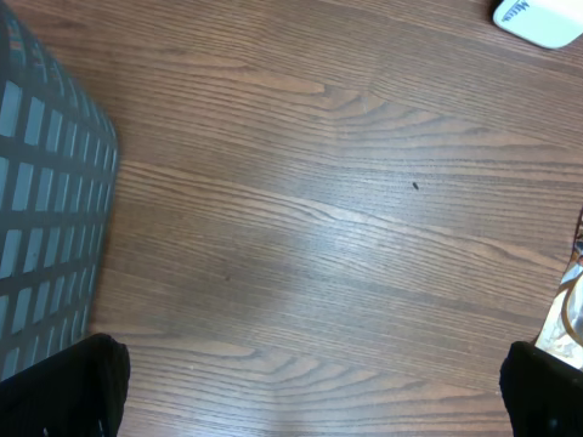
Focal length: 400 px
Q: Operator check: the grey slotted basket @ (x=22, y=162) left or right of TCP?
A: That's left.
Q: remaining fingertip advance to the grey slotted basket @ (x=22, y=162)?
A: 13.3 cm.
